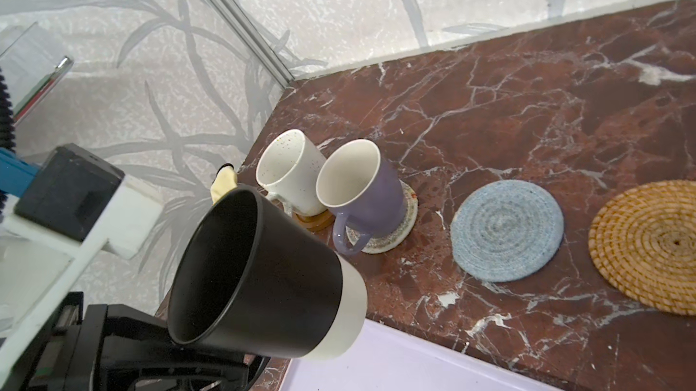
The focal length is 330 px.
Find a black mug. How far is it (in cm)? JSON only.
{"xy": [268, 295], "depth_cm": 16.5}
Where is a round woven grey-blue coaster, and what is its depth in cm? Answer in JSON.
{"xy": [507, 224], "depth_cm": 33.4}
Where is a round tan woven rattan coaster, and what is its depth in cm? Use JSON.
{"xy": [684, 242], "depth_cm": 25.2}
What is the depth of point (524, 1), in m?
0.46
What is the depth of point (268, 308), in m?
0.17
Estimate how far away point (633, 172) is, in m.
0.30
